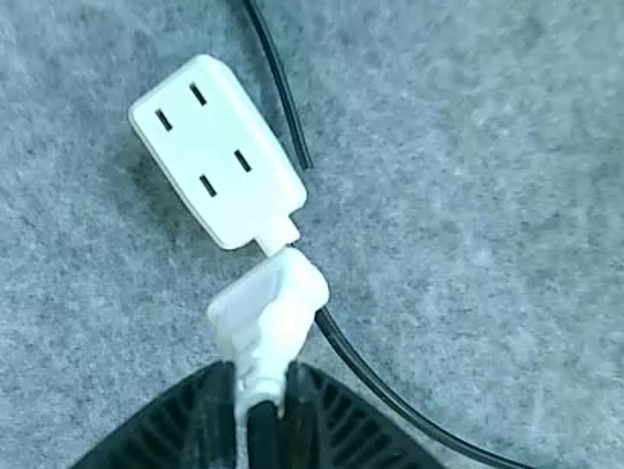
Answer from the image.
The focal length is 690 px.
Straight-line distance, the outlet @ (x=218, y=153) to the surface at (x=115, y=310)? Tell me briefly. Answer: Close to 5.9 centimeters.
Please give distance of the surface at (x=557, y=452) from the surface at (x=81, y=281). Tell me briefly. Answer: Roughly 15.5 centimeters in a straight line.
dist the surface at (x=492, y=257) to the surface at (x=295, y=439)? Tell me briefly. Answer: Best guess: 11.6 centimeters.
From the camera's point of view, which is nearer: the outlet @ (x=218, y=153) or the surface at (x=295, y=439)? Tell me briefly. Answer: Looks like the surface at (x=295, y=439).
If you measured straight from the surface at (x=19, y=101) to the surface at (x=11, y=118) with a ruler, what would you get? Answer in a sentence. Answer: The distance is about 0.5 centimeters.
camera to the surface at (x=19, y=101) distance pls
Tell me briefly. Answer: Around 20.4 centimeters.
Quick one: depth of the surface at (x=11, y=118)? Tell me briefly. Answer: Somewhere near 20.4 centimeters.
What's the distance from my viewpoint to the surface at (x=557, y=452)? Tell me briefly. Answer: About 21.4 centimeters from the camera.
